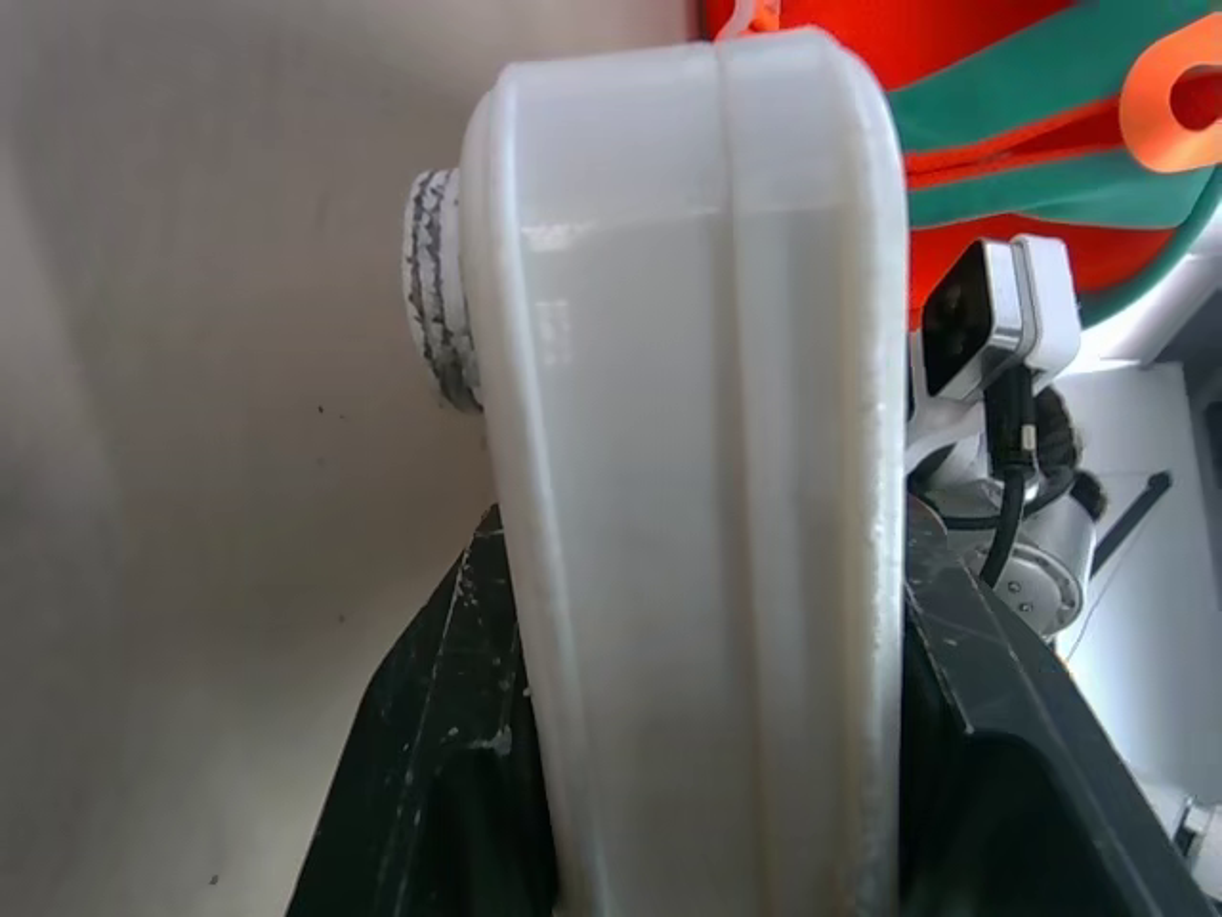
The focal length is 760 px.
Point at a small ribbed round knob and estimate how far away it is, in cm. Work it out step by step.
Location: (438, 291)
Endpoints: (424, 173), (448, 402)
Size in pixels = sqrt((448 - 424)^2 + (402 - 173)^2) = 230 px
True size: about 2.1 cm
Depth = focal length * true size / size in pixels = 760 * 2.1 / 230 = 6.9 cm
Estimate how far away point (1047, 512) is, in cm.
29.8
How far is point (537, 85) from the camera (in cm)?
6.1
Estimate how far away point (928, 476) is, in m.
0.27
